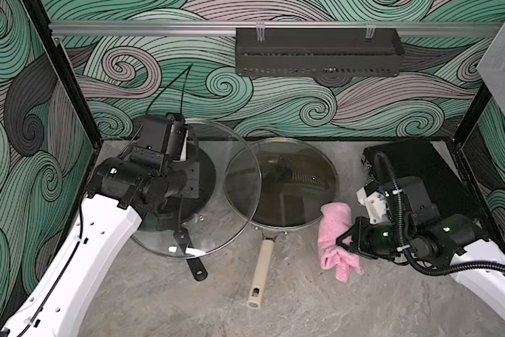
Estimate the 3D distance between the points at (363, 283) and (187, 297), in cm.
42.4
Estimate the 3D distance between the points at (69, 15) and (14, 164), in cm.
39.5
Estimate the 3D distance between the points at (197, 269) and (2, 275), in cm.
42.8
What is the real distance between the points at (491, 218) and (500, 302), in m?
0.717
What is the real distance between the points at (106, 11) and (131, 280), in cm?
67.2
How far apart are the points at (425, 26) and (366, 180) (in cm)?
43.4
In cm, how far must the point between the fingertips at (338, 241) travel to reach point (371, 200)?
11.4
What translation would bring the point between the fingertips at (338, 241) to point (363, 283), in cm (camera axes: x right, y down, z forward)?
8.8, 12.5, 12.8
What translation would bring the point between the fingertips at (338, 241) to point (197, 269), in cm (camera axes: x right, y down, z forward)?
-29.8, 6.7, 3.2
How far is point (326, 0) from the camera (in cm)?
93.5
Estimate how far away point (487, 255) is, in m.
0.520
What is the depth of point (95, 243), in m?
0.449
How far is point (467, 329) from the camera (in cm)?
85.0
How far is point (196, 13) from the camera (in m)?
0.965
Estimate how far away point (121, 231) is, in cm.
47.4
